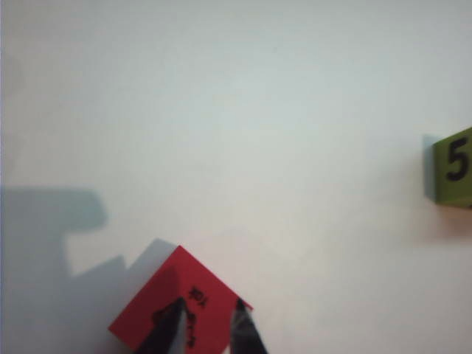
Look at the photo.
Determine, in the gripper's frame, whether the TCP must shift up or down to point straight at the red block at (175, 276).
Down.

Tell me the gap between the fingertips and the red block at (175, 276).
75 mm.

